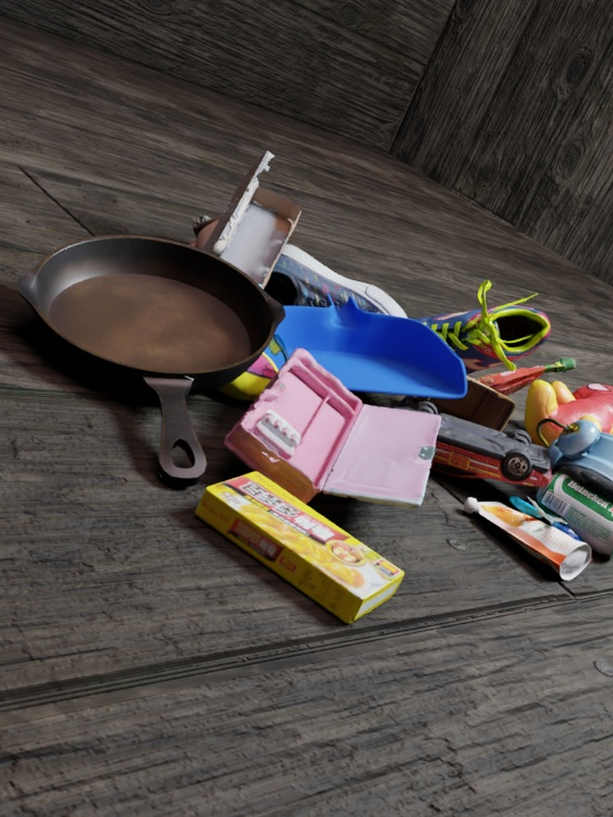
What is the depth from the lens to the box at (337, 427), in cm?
96.3
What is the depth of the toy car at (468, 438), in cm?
111.1
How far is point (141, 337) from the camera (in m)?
0.928
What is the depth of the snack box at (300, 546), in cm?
79.8
